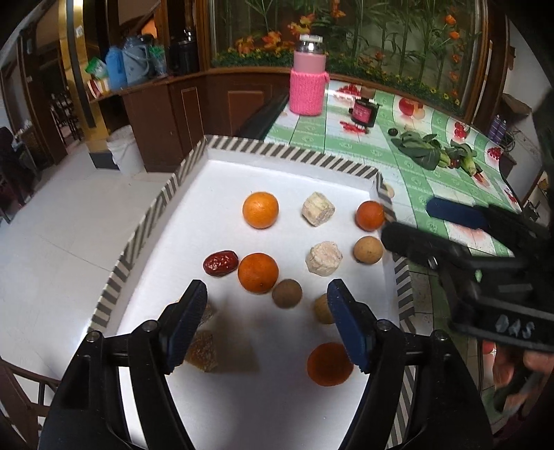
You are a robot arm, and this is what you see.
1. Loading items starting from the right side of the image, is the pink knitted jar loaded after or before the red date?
before
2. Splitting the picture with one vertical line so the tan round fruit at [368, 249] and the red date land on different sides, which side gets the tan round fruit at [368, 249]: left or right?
right
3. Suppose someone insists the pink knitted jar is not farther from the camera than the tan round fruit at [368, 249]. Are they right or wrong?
wrong
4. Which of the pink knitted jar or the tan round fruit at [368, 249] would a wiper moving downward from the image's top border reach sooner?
the pink knitted jar
